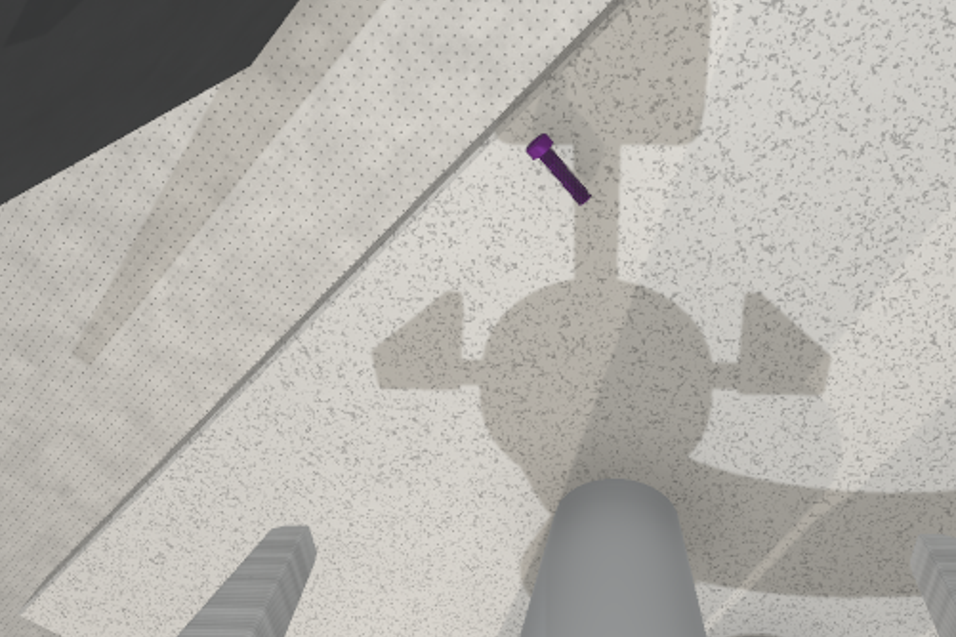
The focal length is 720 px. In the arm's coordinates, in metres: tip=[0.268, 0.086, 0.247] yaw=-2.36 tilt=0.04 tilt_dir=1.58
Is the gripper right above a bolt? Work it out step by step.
Bolt: pixel (558, 168)
Going straight down, the gripper lands at: (620, 181)
Offset right in the picture ≈ -0.021 m
Offset up in the picture ≈ 0.007 m
Picture right, in the arm's axes = (cos(yaw), sin(yaw)) = (cos(-2.36), sin(-2.36)) = (-0.710, -0.704)
Picture up, in the arm's axes = (-sin(yaw), cos(yaw)) = (0.704, -0.710)
Move = offset right × picture right + offset up × picture up = -0.021 × (-0.710, -0.704) + 0.007 × (0.704, -0.710) = (0.020, 0.010) m
Target = tip + move = (0.268, 0.086) + (0.020, 0.010) = (0.288, 0.096) m
Length of the move = √(0.020² + 0.010²) = 0.022 m
Lined up (within 0.02 m)? 0.022 ≥ 0.02, so no
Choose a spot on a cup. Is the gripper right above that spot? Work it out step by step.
Cup: pixel (621, 628)
Going straight down, the gripper lands at: (620, 181)
Offset right in the picture ≈ 0.003 m
Offset up in the picture ≈ -0.134 m
Picture right, in the arm's axes = (cos(yaw), sin(yaw)) = (cos(-2.36), sin(-2.36)) = (-0.710, -0.704)
Picture up, in the arm's axes = (-sin(yaw), cos(yaw)) = (0.704, -0.710)
Move = offset right × picture right + offset up × picture up = 0.003 × (-0.710, -0.704) + (-0.134) × (0.704, -0.710) = (-0.096, 0.093) m
Target = tip + move = (0.268, 0.086) + (-0.096, 0.093) = (0.172, 0.179) m
Length of the move = √((-0.096)² + 0.093²) = 0.134 m
Lined up (within 0.02 m)? 0.134 ≥ 0.02, so no
